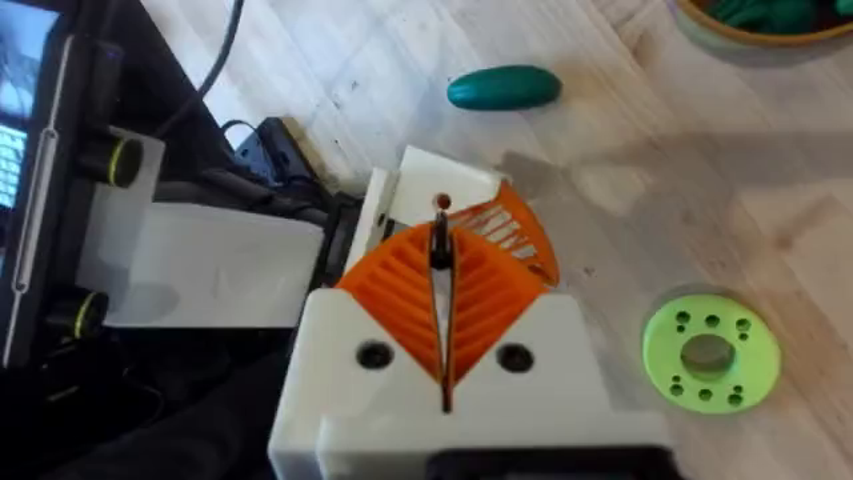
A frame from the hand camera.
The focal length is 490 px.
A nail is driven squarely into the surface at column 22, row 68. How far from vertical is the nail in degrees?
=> 4
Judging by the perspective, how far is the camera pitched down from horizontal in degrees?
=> 65
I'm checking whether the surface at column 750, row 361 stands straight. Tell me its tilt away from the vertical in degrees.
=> 87
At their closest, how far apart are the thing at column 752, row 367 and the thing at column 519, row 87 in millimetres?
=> 176
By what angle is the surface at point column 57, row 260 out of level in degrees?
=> 68
